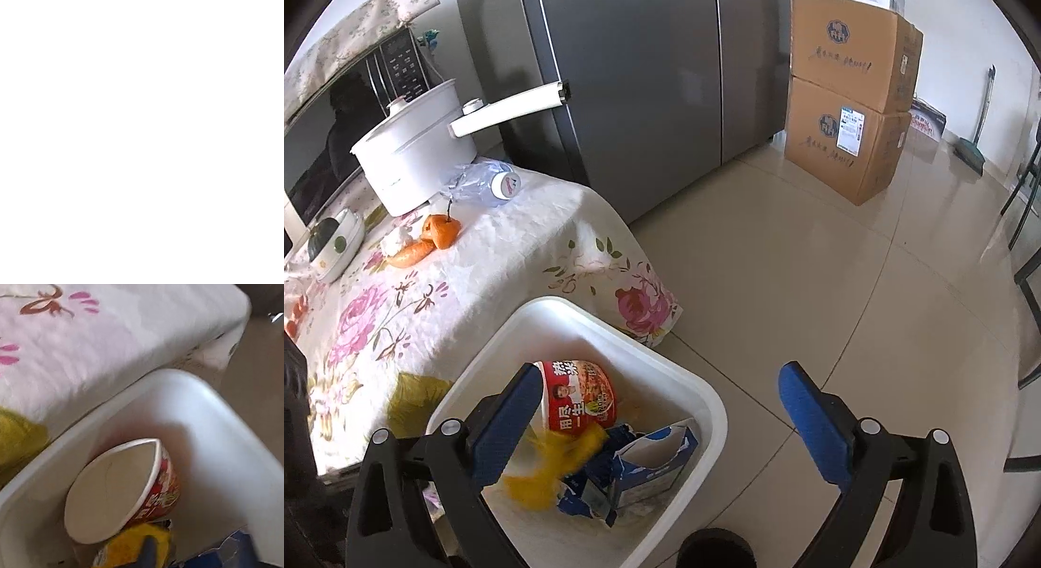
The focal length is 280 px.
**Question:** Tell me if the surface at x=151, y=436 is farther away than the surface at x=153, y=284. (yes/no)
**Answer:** Yes.

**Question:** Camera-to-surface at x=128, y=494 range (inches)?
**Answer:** 9.1

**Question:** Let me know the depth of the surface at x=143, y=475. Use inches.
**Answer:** 8.9

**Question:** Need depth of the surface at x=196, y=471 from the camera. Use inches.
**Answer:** 11.6

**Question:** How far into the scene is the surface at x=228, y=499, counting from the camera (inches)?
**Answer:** 11.3

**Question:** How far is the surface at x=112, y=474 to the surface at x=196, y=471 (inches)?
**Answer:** 4.0

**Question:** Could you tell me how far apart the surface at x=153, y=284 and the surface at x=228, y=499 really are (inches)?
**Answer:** 9.1

